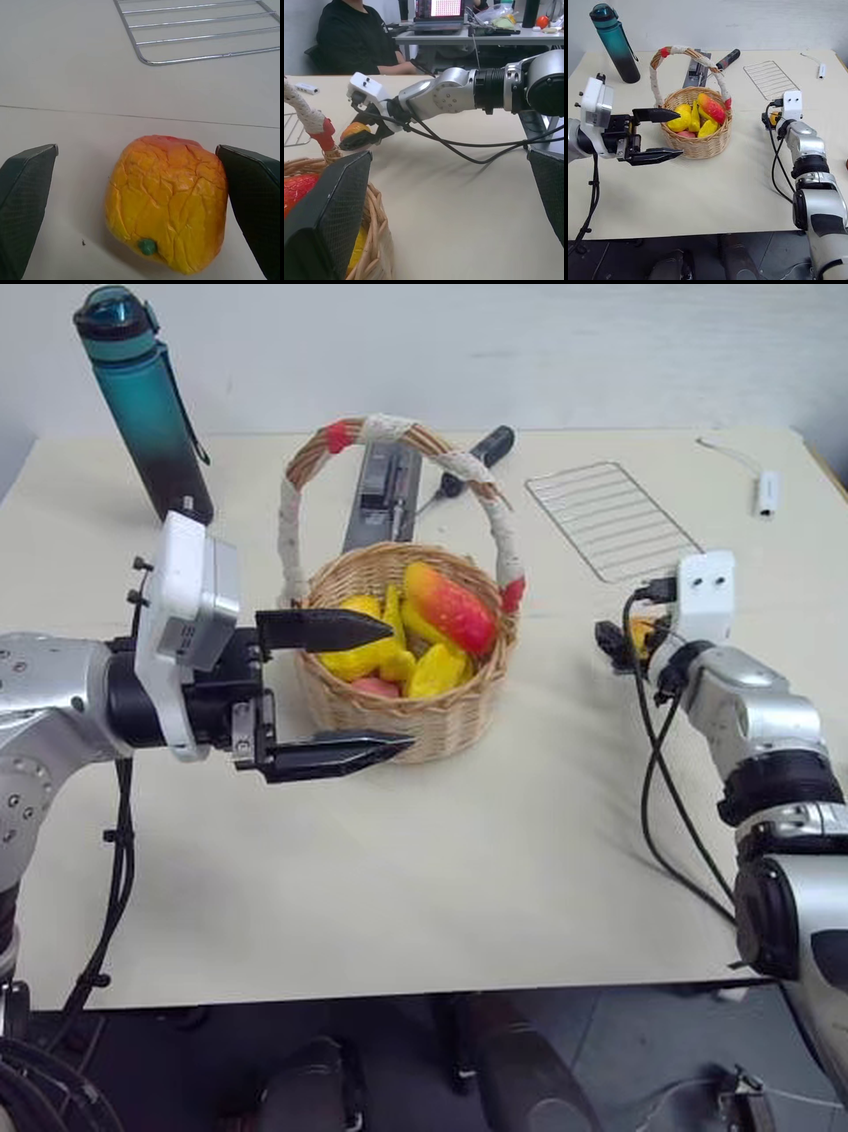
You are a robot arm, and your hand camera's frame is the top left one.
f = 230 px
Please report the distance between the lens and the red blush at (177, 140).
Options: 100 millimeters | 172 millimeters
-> 100 millimeters
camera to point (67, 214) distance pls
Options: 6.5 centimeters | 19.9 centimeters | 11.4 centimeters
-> 11.4 centimeters
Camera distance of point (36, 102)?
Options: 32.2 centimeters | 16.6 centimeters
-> 16.6 centimeters
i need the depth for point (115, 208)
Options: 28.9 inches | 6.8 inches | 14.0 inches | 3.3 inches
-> 3.3 inches
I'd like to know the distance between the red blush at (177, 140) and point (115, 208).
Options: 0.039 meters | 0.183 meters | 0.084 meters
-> 0.039 meters
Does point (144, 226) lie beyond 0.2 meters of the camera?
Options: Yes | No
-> No
